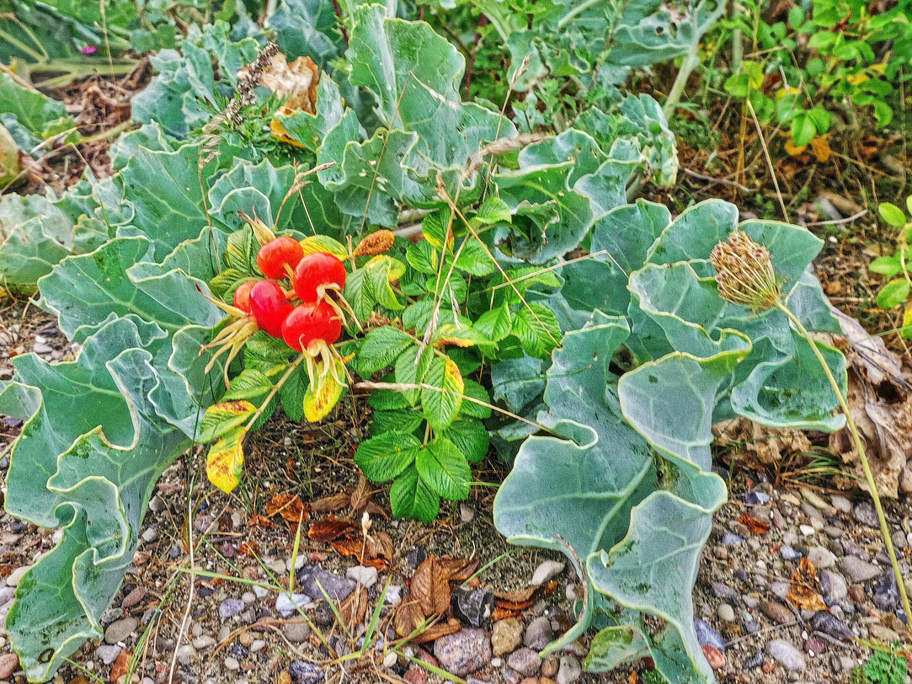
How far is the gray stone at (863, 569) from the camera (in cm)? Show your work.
Opposite edges: (840, 560), (876, 577)
Physical span ≈ 1.9 cm
Apparent span = √((876 − 840)² + (577 − 560)²) = 40 px
Focal length ≈ 900 px
Depth = focal length × physical span / apparent span = 900 × 1.9 / 40 = 42.8 cm
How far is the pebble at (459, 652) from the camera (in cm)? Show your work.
Opposite edges: (440, 663), (489, 637)
Physical span ≈ 2.4 cm
Apparent span = √((489 − 440)² + (663 − 637)²) = 55 px
Depth = focal length × physical span / apparent span = 900 × 2.4 / 55 = 39.3 cm
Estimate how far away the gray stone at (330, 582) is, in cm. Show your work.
Opposite edges: (297, 574), (348, 595)
Physical span ≈ 2.6 cm
Apparent span = √((348 − 297)² + (595 − 574)²) = 55 px
Depth = focal length × physical span / apparent span = 900 × 2.6 / 55 = 42.5 cm
